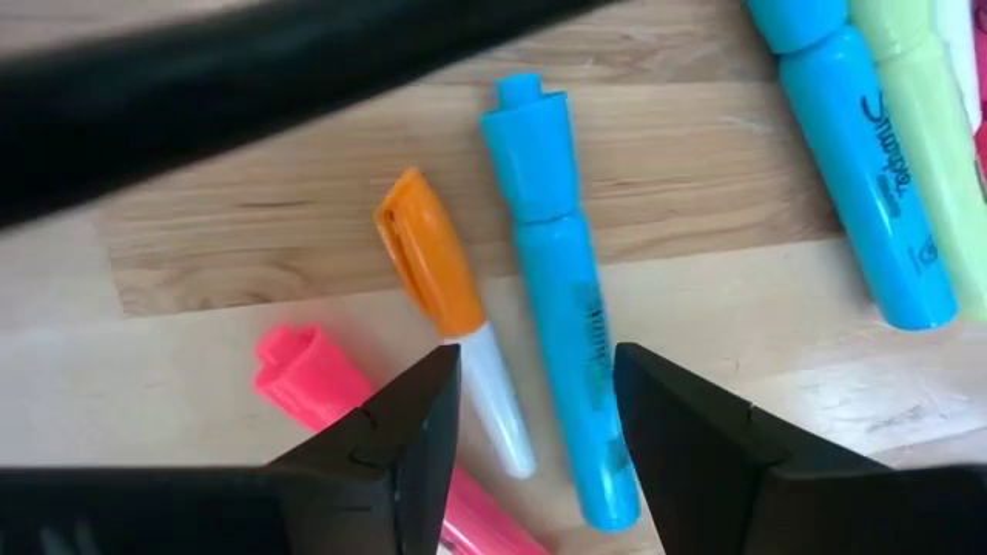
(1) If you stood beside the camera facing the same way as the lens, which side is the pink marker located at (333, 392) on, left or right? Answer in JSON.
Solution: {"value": "left"}
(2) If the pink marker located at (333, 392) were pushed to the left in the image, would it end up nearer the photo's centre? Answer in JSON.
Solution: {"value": "no"}
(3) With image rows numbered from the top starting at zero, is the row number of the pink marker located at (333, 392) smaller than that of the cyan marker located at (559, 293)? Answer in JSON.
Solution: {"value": "no"}
